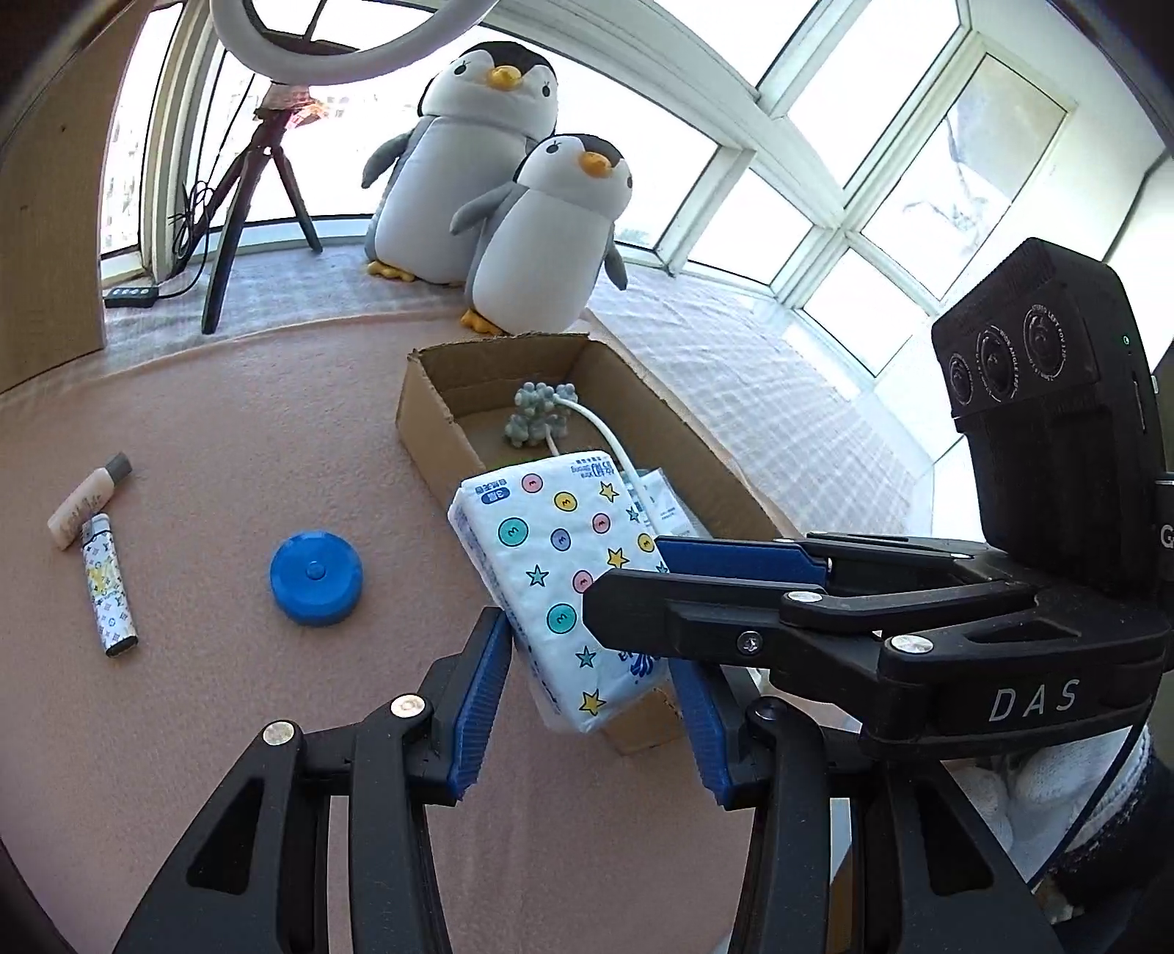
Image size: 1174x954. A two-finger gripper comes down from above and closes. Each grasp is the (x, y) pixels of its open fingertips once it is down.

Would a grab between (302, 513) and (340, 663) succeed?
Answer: Yes

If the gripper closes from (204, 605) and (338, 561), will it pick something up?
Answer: No

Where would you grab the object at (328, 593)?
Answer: [[253, 589], [381, 574]]

